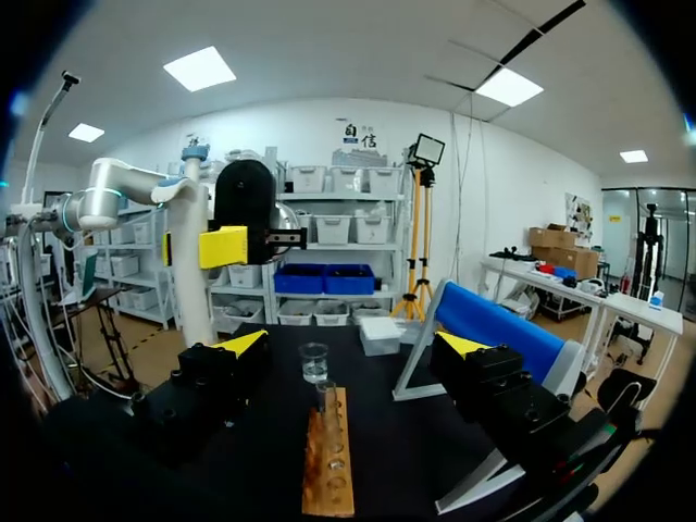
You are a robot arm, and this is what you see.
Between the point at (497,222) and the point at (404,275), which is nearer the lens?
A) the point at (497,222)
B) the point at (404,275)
B) the point at (404,275)
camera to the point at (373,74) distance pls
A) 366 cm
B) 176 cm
B) 176 cm
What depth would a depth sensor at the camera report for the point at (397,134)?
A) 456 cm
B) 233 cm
B) 233 cm
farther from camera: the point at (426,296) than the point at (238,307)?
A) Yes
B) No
A) Yes
